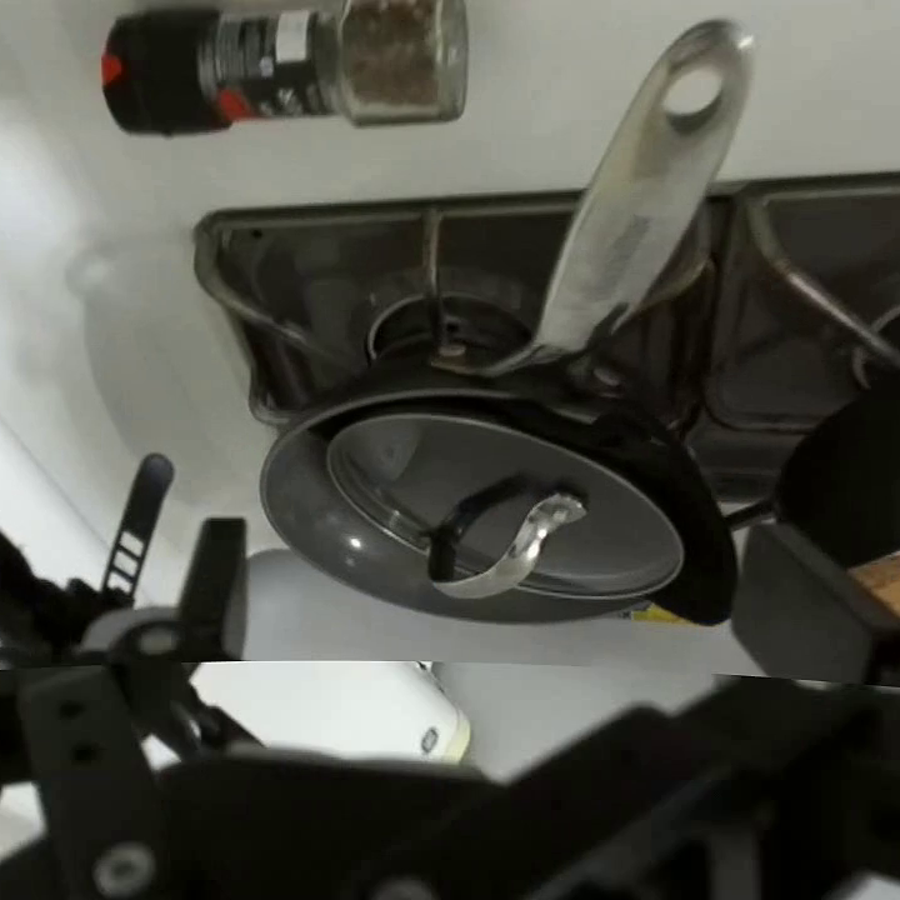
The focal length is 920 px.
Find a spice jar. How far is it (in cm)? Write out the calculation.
Location: (208, 70)
Opposite edges: (103, 75), (466, 57)
Size in pixels = √((466 − 103)² + (75 − 57)²) = 363 px
True size ≈ 12.1 cm
Depth = focal length × true size / size in pixels = 920 × 12.1 / 363 = 30.7 cm
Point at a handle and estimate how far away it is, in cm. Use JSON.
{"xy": [669, 145], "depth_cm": 20.7}
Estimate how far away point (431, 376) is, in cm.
34.7
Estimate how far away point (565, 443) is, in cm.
34.4
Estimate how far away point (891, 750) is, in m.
0.089
